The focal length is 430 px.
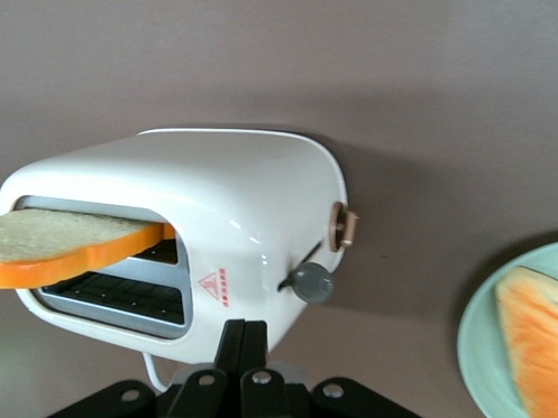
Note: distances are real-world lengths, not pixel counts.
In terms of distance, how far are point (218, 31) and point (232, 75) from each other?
40 millimetres

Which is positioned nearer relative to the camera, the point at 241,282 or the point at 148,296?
the point at 241,282

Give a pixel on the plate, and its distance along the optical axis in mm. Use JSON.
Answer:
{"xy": [484, 360], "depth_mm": 351}

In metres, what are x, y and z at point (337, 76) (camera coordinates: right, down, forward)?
(0.047, -0.107, 0.342)

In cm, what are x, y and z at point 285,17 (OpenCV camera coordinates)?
(0.5, -15.7, 34.5)

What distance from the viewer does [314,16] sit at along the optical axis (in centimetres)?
33.5

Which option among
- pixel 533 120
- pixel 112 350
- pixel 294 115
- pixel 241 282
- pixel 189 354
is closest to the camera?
pixel 241 282

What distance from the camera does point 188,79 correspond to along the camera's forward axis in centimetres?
39.7

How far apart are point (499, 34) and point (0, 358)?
777mm

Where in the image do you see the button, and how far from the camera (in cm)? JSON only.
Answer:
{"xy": [311, 282], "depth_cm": 24.3}

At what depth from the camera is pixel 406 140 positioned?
336mm

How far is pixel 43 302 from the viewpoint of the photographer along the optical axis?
0.33m

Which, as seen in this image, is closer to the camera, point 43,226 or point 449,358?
point 43,226

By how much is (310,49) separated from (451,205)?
16.8cm

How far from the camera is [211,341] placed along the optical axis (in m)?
0.26

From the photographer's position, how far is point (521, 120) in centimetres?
30.1

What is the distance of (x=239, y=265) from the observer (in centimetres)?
23.5

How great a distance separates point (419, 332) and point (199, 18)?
337 millimetres

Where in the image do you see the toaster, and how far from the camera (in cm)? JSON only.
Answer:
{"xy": [239, 198], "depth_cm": 23.5}

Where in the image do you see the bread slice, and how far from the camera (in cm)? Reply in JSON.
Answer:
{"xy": [48, 242], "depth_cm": 23.4}

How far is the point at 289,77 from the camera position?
359 mm
